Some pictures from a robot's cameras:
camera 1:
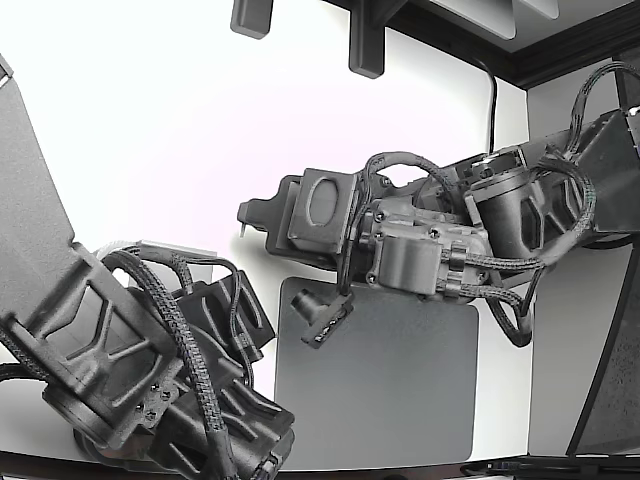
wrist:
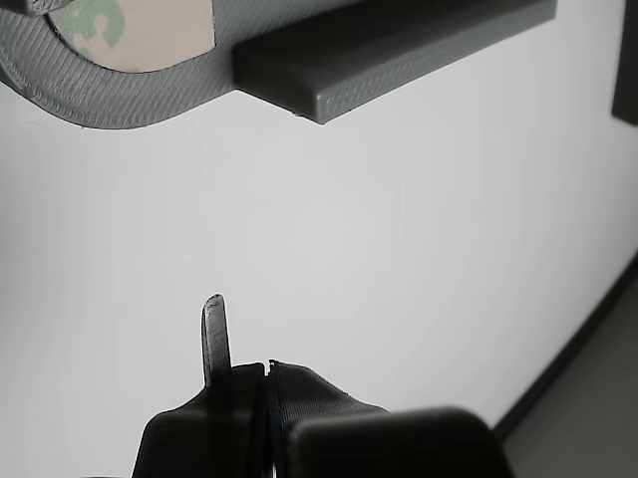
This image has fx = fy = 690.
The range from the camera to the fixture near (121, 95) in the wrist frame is 101 mm.
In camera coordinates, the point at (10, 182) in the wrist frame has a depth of 116 mm.
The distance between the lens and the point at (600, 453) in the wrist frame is 662 mm.
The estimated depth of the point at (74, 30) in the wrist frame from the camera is 88 mm.
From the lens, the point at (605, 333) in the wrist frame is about 753 mm away.
